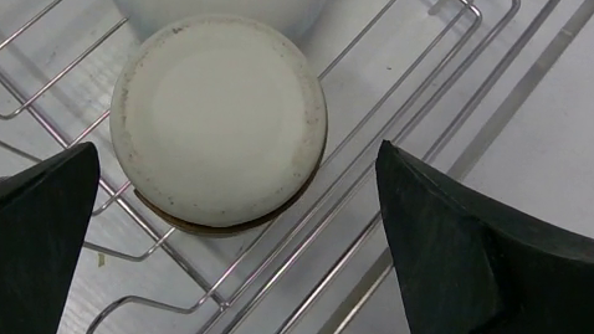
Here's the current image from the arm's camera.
Input: Tell me the distance from the viewpoint to the cream cup at 218,117. Measure in centimetres.
Output: 14.1 cm.
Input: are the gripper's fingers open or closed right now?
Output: they're open, with a gap between them.
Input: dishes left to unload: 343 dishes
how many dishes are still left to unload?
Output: 343 dishes
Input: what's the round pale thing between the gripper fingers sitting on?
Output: a metal wire rack
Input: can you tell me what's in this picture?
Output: two black gripper fingers are reaching down around a round, off-white object on a wire rack, with part of another white object at the top edge.
Input: Does a 4 cm opening suffice to grasp the cream cup at 218,117 across its width?
Output: No.
